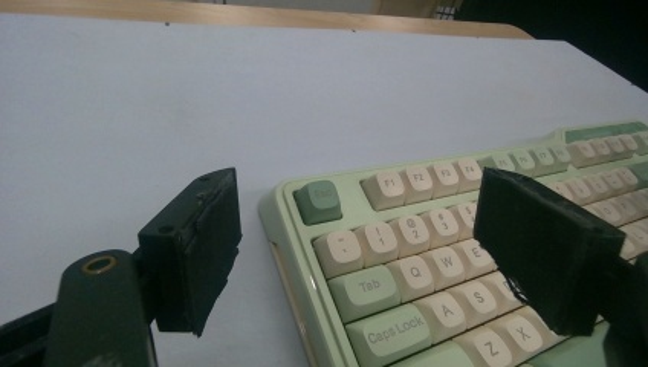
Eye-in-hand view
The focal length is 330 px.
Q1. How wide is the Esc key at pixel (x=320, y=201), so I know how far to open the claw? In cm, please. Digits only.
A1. 1.9

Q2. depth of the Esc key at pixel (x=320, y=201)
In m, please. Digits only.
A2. 0.152

